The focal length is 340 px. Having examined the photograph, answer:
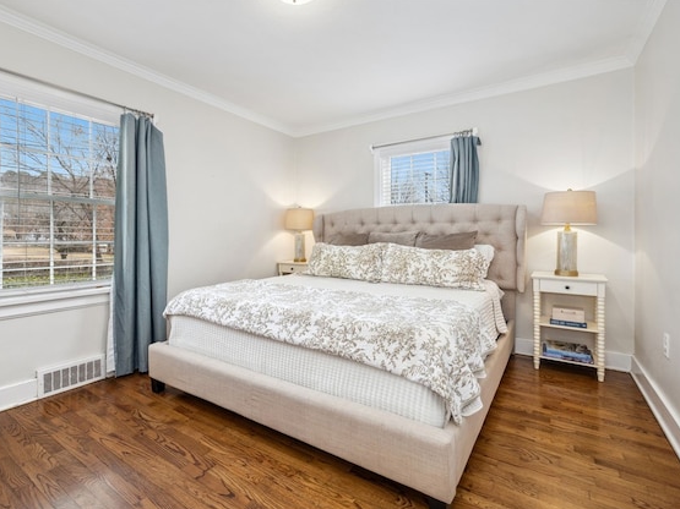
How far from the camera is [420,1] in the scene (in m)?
2.08

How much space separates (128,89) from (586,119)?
3850mm

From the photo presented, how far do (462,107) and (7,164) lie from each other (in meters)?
3.75

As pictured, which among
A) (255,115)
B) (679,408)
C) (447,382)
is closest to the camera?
(447,382)

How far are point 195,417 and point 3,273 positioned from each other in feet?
5.28

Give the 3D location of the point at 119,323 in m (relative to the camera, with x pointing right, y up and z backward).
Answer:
(-1.75, -0.55, -2.63)

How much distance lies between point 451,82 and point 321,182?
6.20ft

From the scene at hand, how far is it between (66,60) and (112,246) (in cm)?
139

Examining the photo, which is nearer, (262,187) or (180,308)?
(180,308)

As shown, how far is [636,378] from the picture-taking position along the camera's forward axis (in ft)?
8.42

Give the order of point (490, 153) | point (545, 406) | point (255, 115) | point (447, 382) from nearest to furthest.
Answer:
point (447, 382), point (545, 406), point (490, 153), point (255, 115)

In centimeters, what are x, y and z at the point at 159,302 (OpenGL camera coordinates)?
(-154, -41, -285)

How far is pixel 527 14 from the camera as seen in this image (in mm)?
2210

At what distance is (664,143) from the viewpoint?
2.07m

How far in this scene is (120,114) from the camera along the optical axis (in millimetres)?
2703

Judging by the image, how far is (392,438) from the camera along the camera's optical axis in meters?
1.37

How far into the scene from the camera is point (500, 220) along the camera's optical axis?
10.2 feet

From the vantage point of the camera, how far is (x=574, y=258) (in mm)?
2804

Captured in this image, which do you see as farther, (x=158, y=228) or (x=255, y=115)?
(x=255, y=115)

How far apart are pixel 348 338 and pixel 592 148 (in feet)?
9.12

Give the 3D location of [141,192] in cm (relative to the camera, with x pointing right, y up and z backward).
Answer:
(-162, 50, -271)

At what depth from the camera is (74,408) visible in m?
2.16

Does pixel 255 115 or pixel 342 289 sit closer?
pixel 342 289
